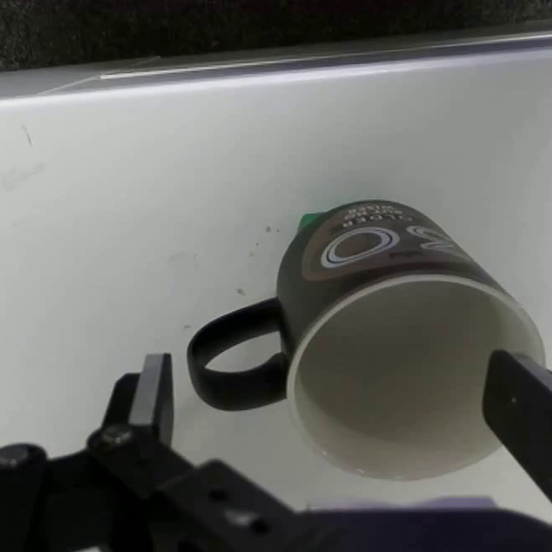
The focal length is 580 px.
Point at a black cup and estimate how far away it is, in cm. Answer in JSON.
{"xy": [391, 313], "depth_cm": 28.2}
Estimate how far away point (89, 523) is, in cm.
11.1
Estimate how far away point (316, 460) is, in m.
0.39
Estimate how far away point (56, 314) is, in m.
0.35
